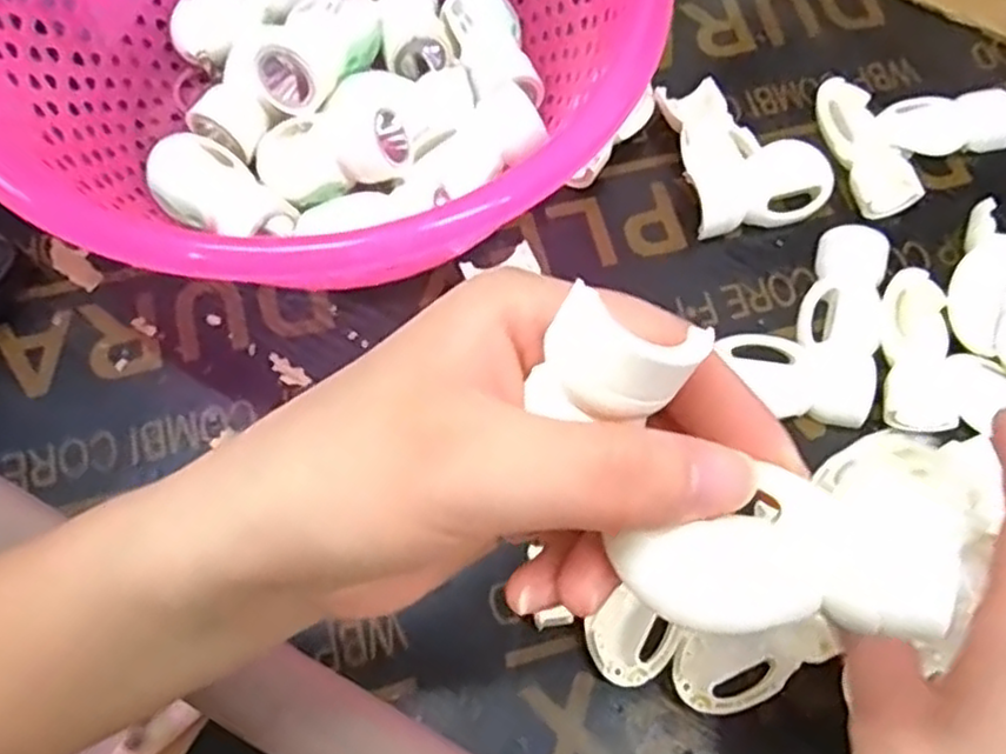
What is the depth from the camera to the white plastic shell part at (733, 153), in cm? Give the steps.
Edge pixels: (709, 76), (756, 227)
Real span parallel to the image plane ≈ 7.1 cm
Span in pixels = sqrt((756 - 709)^2 + (227 - 76)^2) = 158 px
Focal length ≈ 810 px
Depth = focal length * real span / span in pixels = 810 * 7.1 / 158 = 36.4 cm
